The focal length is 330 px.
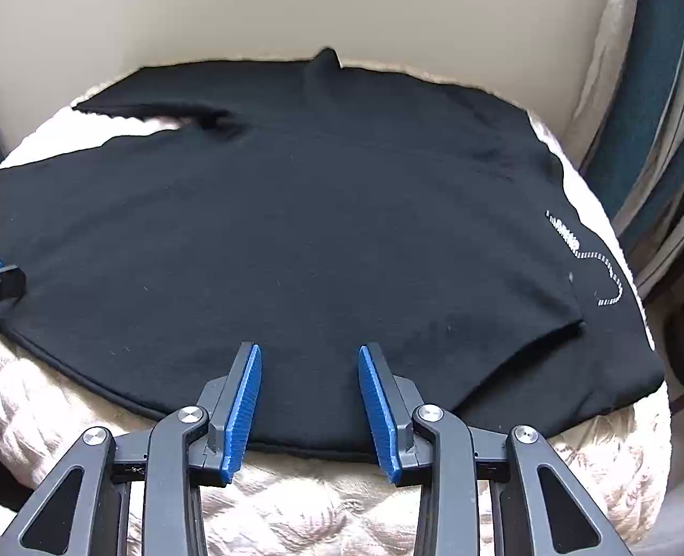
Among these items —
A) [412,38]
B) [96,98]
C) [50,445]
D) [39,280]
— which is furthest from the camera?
[412,38]

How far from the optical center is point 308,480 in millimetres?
110

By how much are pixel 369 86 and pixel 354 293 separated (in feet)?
0.814

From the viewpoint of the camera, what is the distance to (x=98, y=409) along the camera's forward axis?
112mm

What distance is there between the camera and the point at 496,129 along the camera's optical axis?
26.3cm

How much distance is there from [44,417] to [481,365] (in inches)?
8.22

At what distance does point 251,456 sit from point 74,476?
7.7 cm

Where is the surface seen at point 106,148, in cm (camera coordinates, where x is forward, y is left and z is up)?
(22.1, 20.8, 11.7)

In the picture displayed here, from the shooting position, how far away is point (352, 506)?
0.107 meters

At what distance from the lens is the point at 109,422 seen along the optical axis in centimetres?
10.9

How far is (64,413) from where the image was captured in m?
0.106

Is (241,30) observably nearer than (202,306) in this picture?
No

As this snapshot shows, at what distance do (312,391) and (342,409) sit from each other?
0.013 metres

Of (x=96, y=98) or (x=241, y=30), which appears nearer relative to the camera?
(x=96, y=98)

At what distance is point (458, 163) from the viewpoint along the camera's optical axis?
211 mm

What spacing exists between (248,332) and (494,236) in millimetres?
133

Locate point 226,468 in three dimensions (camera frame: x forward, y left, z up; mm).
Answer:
(62, 25, -44)

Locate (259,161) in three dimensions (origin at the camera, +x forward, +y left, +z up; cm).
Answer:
(20.3, 5.3, 7.7)

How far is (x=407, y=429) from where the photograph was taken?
0.245 ft

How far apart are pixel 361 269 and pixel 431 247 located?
38 millimetres

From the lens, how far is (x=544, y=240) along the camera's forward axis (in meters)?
0.164

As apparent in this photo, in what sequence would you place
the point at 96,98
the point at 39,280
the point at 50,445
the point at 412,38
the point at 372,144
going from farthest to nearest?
the point at 412,38
the point at 96,98
the point at 372,144
the point at 39,280
the point at 50,445

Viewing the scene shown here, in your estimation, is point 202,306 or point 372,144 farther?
point 372,144
